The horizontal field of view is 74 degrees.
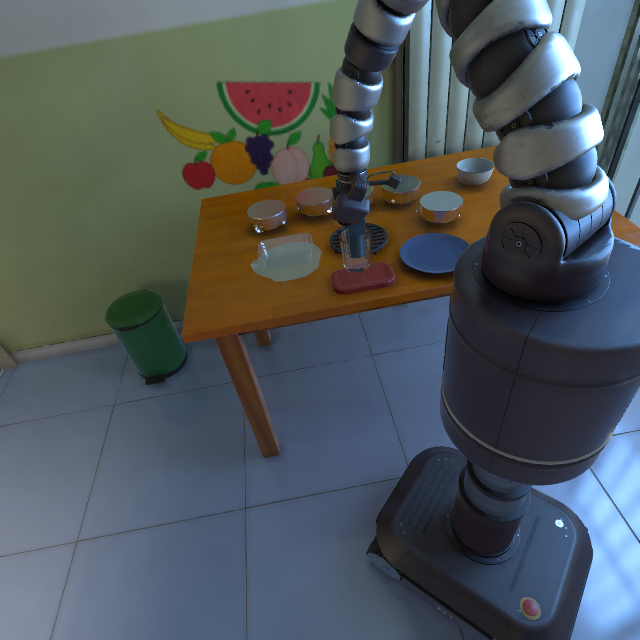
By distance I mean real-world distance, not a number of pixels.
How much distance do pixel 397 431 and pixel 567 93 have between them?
138.3cm

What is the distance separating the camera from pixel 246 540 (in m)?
1.436

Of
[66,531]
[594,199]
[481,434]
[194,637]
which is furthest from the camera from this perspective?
[66,531]

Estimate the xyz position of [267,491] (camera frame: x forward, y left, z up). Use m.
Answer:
(1.553, 0.191, -0.625)

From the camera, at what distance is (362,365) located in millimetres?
1940

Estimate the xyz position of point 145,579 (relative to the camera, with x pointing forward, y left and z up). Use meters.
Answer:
(1.385, 0.567, -0.843)

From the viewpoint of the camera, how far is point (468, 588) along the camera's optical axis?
1.087 metres

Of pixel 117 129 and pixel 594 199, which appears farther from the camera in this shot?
pixel 117 129

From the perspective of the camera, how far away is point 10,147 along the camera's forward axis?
1.579 meters

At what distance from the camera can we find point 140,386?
2015mm

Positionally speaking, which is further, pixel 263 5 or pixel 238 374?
pixel 263 5

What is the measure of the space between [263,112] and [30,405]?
5.595 ft

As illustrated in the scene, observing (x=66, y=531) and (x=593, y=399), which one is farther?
(x=66, y=531)

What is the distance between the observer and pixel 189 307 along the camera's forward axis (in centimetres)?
118.7

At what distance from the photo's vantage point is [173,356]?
6.563 ft

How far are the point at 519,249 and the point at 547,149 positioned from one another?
11.9 centimetres

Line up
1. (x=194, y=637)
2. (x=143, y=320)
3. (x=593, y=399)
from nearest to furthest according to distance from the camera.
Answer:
1. (x=593, y=399)
2. (x=194, y=637)
3. (x=143, y=320)

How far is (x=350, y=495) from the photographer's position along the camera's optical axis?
59.27 inches

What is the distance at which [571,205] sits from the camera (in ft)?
1.629

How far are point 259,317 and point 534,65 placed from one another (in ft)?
2.666

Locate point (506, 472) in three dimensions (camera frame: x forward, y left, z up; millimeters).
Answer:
(727, -318, -260)

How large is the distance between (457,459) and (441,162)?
110.7 centimetres

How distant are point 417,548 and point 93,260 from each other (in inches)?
68.78
